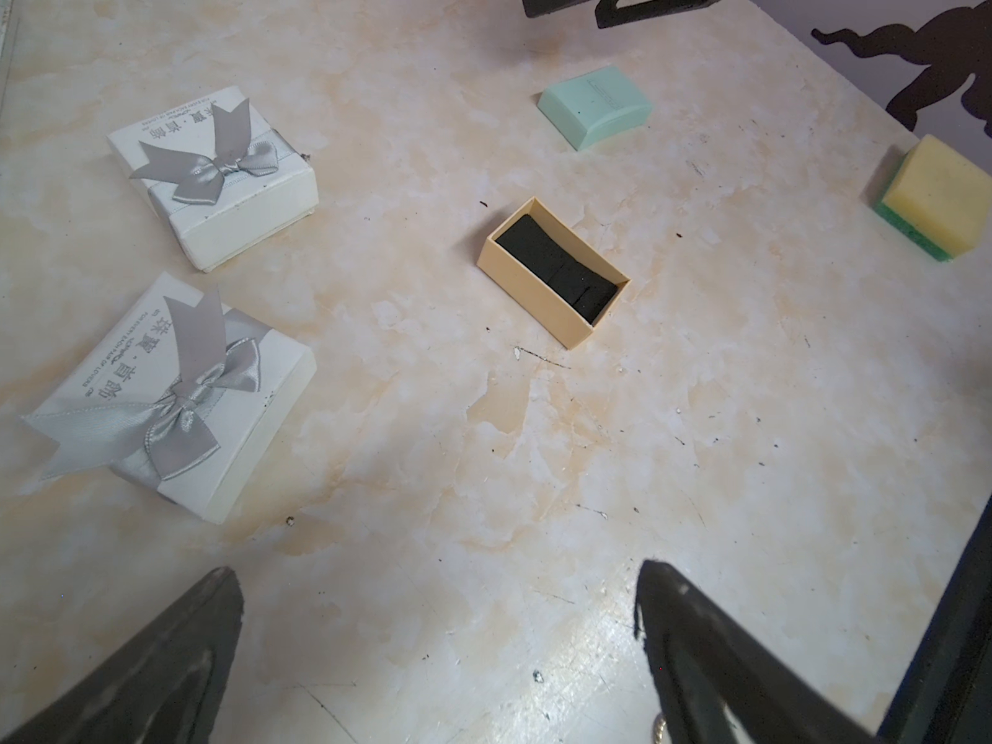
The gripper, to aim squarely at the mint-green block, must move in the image up.
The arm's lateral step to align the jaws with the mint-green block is 5 inches right.
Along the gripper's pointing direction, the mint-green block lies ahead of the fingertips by 12 inches.
